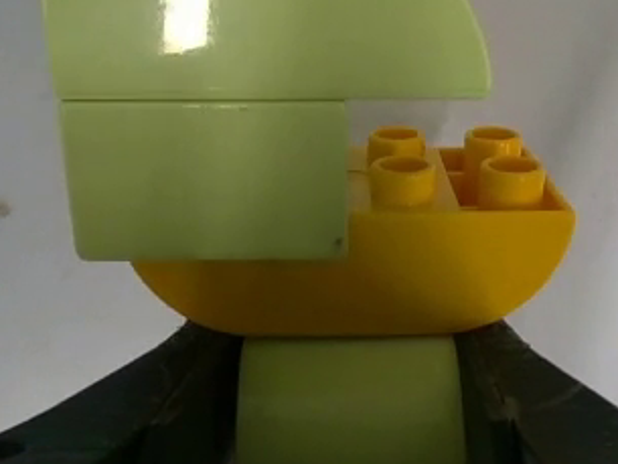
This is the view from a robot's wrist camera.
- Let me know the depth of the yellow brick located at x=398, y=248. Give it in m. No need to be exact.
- 0.11 m
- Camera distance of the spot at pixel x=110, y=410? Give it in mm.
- 90 mm
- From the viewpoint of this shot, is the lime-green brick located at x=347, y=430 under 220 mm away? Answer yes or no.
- Yes
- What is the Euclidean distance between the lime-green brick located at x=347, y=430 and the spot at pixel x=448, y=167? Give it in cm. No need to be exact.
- 5 cm
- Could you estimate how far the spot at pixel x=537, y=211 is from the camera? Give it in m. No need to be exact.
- 0.10 m
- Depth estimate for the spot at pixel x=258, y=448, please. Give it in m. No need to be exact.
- 0.11 m
